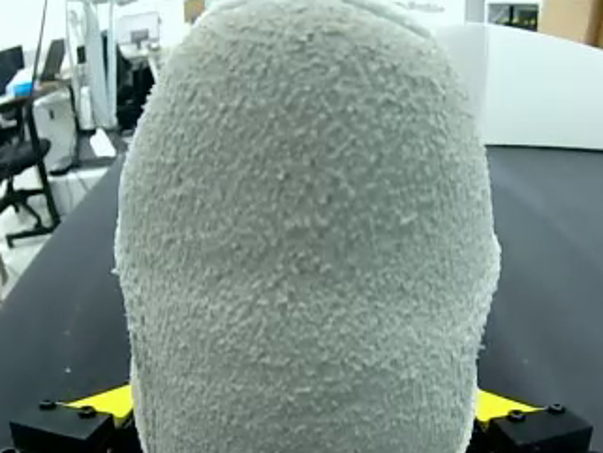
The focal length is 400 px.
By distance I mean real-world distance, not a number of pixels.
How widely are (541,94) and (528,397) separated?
1.319 ft

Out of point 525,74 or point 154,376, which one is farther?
point 525,74

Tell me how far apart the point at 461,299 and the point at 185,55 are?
0.059 meters

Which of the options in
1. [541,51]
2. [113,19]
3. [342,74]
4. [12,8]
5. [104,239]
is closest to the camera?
[342,74]

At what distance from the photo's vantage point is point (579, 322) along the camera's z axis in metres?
0.160

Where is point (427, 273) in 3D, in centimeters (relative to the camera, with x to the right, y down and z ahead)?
(1.9, 0.7, 5.8)

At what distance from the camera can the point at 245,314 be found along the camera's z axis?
0.056 m

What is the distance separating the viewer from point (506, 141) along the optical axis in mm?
420

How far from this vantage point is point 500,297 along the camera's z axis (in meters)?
0.181

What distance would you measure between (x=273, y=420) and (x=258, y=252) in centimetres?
2.6

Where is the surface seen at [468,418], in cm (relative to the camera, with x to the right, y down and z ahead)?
(3.1, 3.6, 6.4)

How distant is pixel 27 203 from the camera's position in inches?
73.28

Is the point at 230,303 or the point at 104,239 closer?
the point at 230,303

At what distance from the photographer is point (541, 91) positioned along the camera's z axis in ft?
1.285

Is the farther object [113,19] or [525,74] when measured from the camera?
[113,19]

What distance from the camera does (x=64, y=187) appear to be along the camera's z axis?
167.6 centimetres

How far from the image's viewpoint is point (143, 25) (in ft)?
12.620

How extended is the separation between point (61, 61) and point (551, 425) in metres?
2.370

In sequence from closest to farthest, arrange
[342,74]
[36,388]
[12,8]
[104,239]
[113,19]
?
[342,74]
[36,388]
[104,239]
[113,19]
[12,8]

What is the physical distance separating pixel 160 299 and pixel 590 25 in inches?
139.55

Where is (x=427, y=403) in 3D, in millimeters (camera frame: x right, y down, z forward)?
(21, 29, 58)

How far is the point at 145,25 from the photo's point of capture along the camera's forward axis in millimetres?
3857

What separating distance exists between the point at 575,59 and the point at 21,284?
1.931 ft
